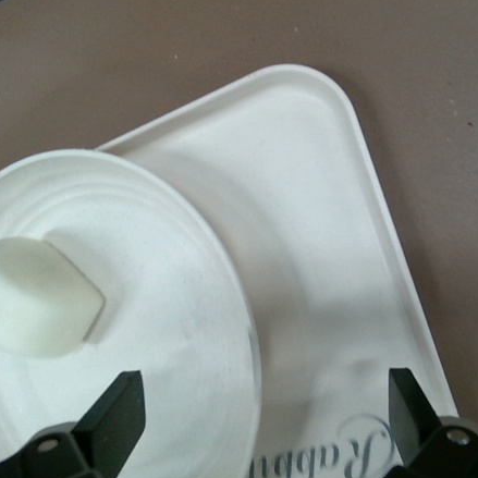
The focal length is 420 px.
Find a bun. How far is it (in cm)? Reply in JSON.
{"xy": [36, 296], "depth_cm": 19.3}
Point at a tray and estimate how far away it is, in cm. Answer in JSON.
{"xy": [314, 233], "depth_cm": 18.5}
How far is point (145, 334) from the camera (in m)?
0.209
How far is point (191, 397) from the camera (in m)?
0.201
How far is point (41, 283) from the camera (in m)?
0.198
